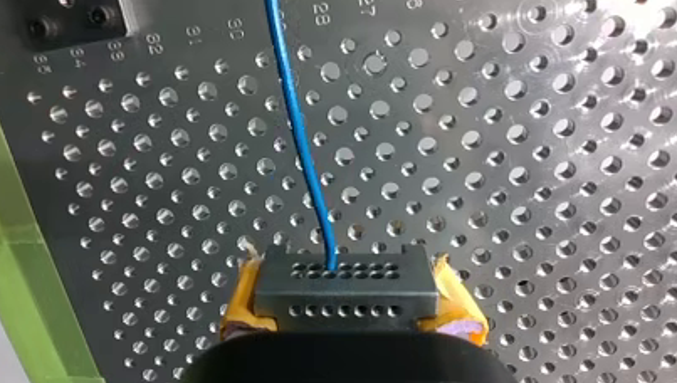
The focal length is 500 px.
Input: So how far away from us is the surface at (392, 104) in this picture? Tell me briefly.
Output: 0.235 m, roughly.
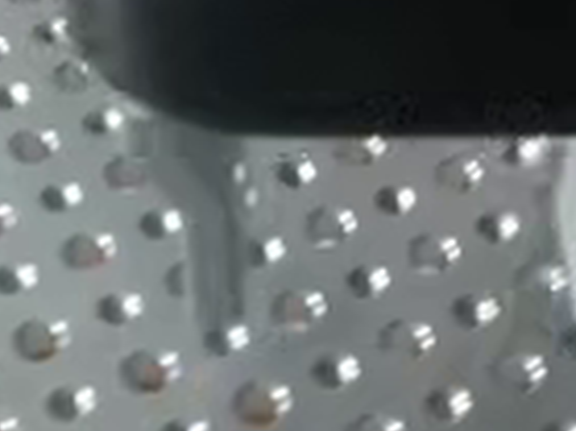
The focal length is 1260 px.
Input: So how far away from us is the surface at (118, 383) in this picture? Tell me briefly.
Output: 0.212 m, roughly.
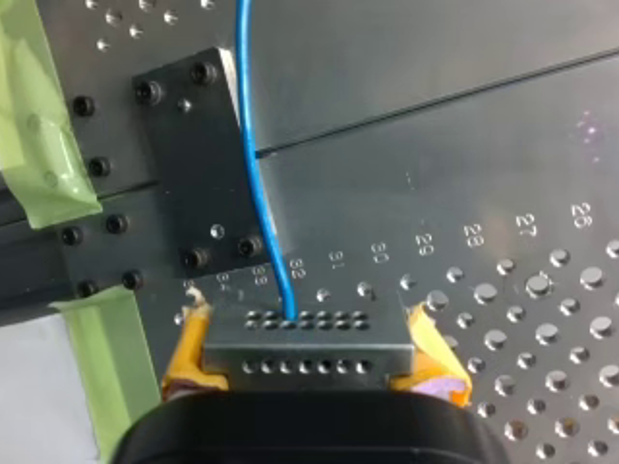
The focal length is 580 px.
Input: So how far away from us is the surface at (484, 279) in this picture? Tell me briefly.
Output: 0.242 m, roughly.
